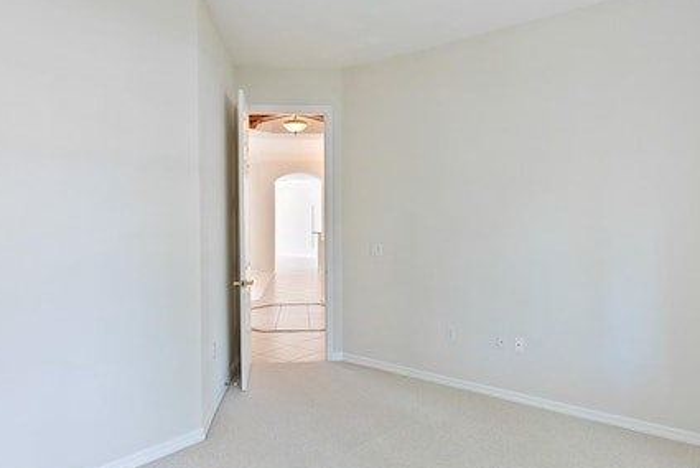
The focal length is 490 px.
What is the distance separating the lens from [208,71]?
3204 millimetres

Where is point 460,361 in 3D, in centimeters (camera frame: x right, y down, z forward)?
(87, 101, 383)

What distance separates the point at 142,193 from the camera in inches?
104

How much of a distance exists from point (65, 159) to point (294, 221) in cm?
1328

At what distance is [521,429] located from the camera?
3.06 metres

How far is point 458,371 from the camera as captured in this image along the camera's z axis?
3840 millimetres

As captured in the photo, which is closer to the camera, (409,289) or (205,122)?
(205,122)

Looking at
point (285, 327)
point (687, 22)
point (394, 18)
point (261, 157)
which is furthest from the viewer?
point (261, 157)

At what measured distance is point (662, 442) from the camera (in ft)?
9.30

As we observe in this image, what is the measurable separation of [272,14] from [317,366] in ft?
9.38

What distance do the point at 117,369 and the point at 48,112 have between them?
4.29ft

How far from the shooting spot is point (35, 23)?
87.2 inches

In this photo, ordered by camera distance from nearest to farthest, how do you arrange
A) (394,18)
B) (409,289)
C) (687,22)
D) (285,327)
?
(687,22) < (394,18) < (409,289) < (285,327)

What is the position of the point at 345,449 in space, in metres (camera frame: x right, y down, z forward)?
(-0.03, 1.24, 2.79)

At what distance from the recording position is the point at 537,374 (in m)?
3.43

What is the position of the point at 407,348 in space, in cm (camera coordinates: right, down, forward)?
(49, 98, 414)

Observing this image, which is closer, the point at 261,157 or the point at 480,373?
the point at 480,373

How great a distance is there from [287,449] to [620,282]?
7.47 feet

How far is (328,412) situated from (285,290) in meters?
5.49

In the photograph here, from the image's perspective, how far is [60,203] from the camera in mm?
2310

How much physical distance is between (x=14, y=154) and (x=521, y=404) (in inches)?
133

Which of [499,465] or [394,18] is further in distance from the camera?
[394,18]

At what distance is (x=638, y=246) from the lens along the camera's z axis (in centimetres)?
298
